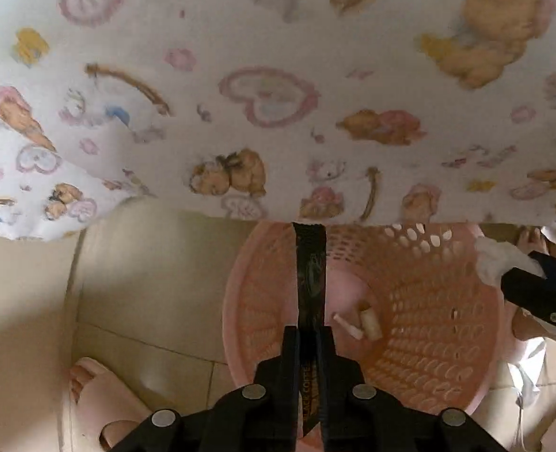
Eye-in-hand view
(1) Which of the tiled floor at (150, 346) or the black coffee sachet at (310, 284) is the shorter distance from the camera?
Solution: The black coffee sachet is closer.
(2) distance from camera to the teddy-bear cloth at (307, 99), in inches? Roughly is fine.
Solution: It's roughly 4 in from the lens.
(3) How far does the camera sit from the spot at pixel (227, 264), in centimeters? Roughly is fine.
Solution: Roughly 41 cm from the viewpoint.
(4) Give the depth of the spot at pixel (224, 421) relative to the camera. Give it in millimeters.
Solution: Close to 58 mm.
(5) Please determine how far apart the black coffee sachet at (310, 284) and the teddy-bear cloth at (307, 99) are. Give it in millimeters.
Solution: Roughly 74 mm in a straight line.
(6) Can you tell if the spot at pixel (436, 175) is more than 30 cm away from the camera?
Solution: No
